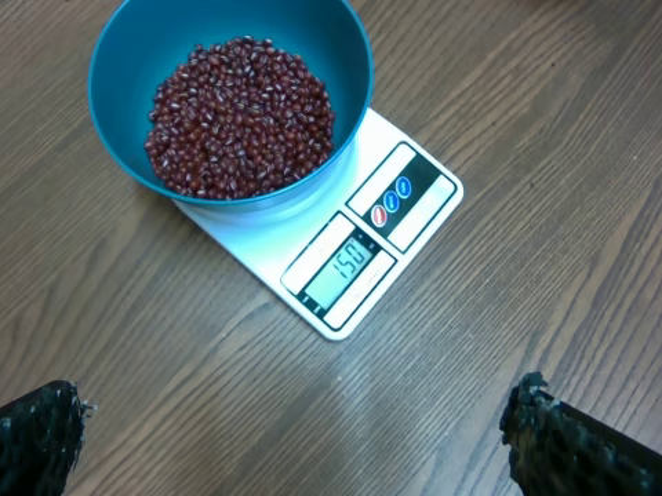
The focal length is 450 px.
[INFO] fingertip-to-display distance: 22.5 cm
[INFO] the bowl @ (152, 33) axial distance ahead of gripper: 25.8 cm
[INFO] wrist-cam gripper alignment to the bowl: left by 9.8 cm and up by 7.1 cm
